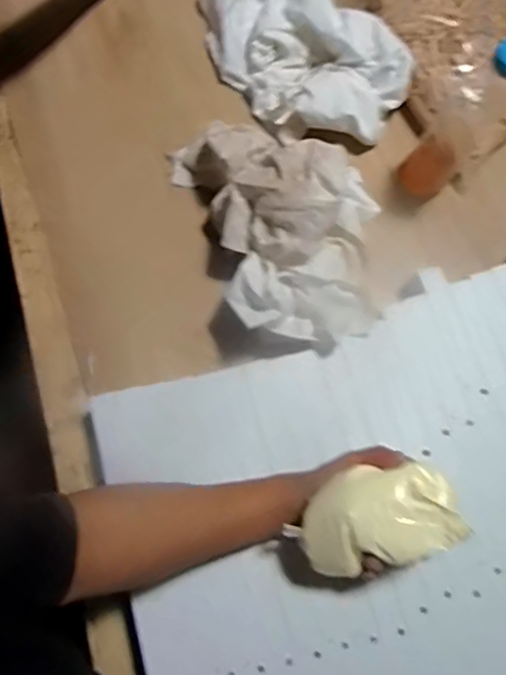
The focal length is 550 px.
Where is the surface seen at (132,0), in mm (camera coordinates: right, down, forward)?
(-158, -443, 698)

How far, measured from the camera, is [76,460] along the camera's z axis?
22.53 inches

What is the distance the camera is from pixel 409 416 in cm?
55.5

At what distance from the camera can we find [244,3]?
2.251 ft

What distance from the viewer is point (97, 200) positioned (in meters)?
0.640

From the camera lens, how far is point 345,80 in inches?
25.22

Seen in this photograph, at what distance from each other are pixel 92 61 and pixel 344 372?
0.498 metres

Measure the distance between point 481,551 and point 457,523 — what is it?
127mm

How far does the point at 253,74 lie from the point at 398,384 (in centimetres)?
40.2

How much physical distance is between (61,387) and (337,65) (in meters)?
0.488

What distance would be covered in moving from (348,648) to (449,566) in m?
0.117

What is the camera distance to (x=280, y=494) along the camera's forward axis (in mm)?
472

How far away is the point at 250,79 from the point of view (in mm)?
653

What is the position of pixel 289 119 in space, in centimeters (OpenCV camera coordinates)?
(4.2, -25.6, 63.6)

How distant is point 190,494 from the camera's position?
0.442 meters

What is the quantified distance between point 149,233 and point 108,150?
126mm

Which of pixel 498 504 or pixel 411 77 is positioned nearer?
pixel 498 504

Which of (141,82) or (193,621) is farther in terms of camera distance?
(141,82)

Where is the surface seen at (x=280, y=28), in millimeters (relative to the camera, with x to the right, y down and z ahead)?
(33, -372, 648)

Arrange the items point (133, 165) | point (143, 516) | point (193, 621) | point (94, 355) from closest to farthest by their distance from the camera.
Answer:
point (143, 516) → point (193, 621) → point (94, 355) → point (133, 165)

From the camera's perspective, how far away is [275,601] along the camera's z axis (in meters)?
0.508

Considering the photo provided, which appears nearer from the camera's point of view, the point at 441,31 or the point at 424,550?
the point at 424,550

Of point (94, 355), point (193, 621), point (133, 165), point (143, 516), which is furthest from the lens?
point (133, 165)
